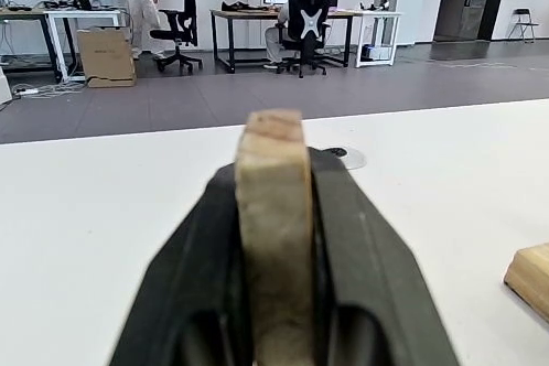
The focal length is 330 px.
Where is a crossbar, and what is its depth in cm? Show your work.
Position in the image: (272, 200)
Edges: (245, 256), (311, 252)
Apparent size = sqrt((311 - 245)^2 + (256 - 252)^2) = 66 px
True size: about 1.2 cm
Distance = focal length * true size / apparent size = 330 * 1.2 / 66 = 6.0 cm
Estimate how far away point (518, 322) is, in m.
0.19
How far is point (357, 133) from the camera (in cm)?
42.7
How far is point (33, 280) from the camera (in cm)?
21.2
